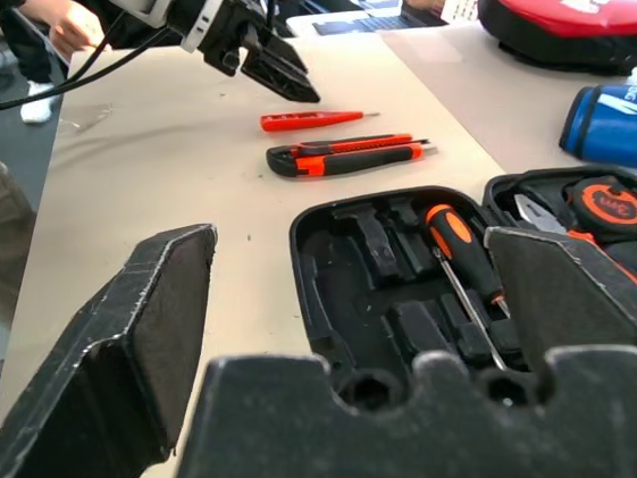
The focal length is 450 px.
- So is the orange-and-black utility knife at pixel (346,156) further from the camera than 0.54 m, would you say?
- no
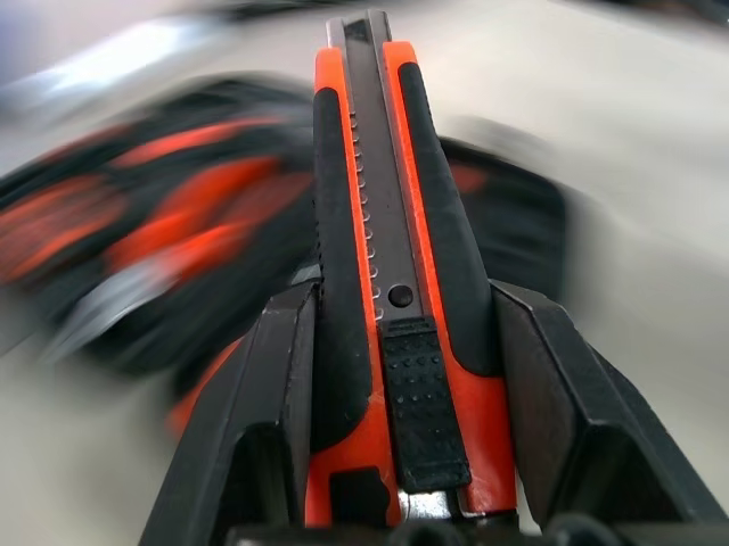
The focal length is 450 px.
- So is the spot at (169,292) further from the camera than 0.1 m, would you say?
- yes
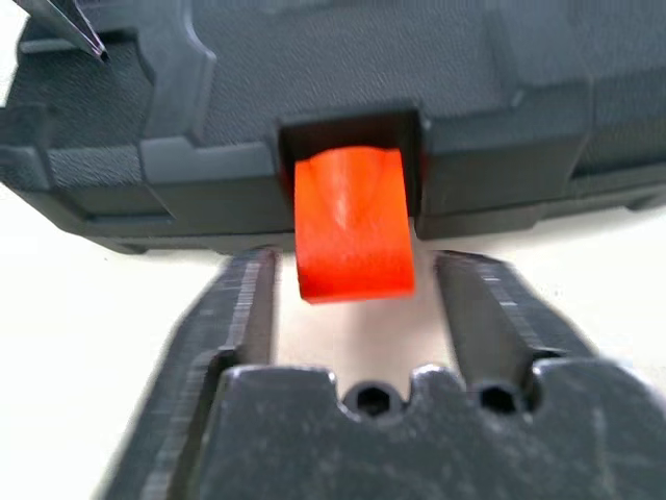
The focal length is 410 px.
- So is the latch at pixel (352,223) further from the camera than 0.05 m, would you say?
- yes
